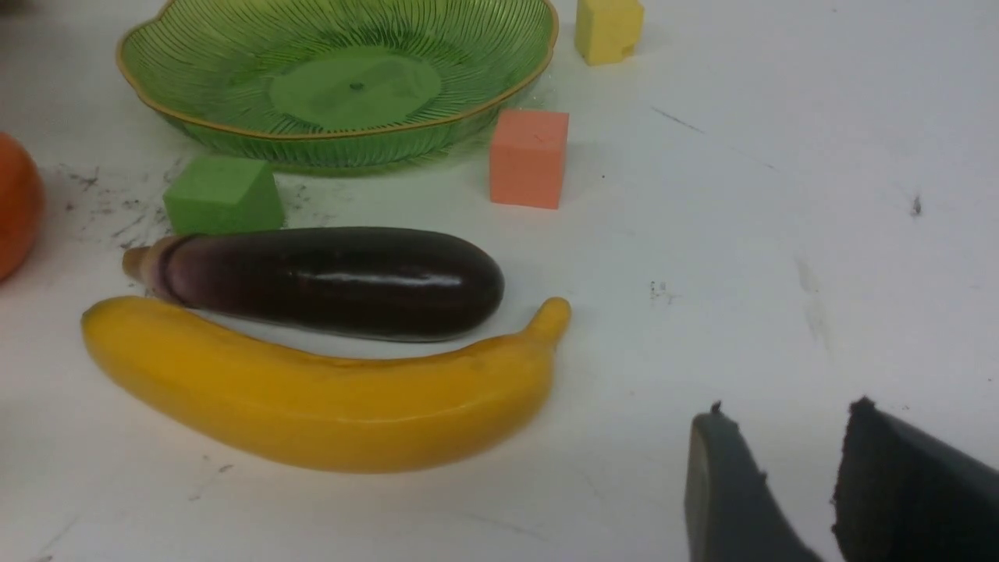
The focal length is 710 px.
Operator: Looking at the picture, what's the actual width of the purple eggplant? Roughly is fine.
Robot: 4 centimeters, roughly.
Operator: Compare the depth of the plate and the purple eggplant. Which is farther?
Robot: The plate sits farther back.
